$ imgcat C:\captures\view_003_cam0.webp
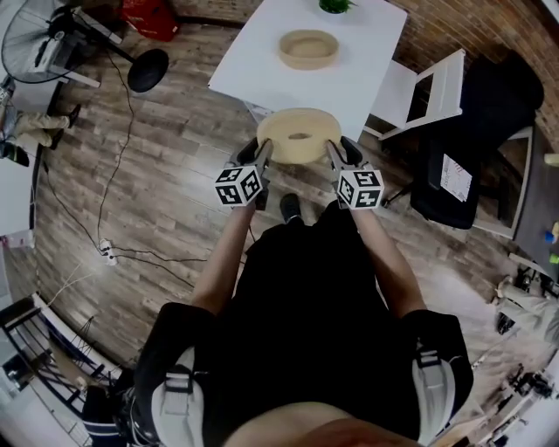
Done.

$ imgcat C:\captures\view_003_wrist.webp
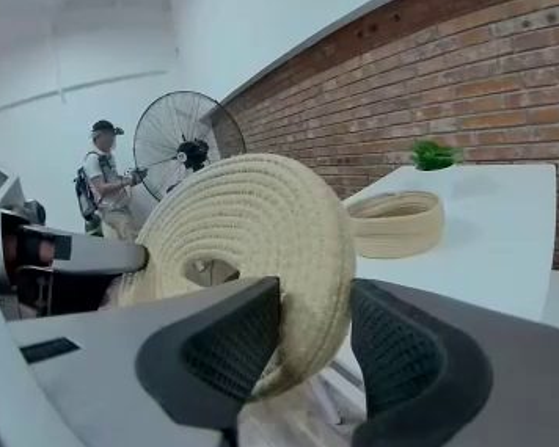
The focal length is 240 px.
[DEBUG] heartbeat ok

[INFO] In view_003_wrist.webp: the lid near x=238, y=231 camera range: 15.5 centimetres
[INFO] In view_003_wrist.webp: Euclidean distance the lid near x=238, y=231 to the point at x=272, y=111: 162.3 centimetres
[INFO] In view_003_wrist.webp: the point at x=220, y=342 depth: 8.1 centimetres
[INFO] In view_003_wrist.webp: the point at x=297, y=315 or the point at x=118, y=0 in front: the point at x=297, y=315
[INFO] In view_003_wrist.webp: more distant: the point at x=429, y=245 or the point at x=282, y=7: the point at x=282, y=7
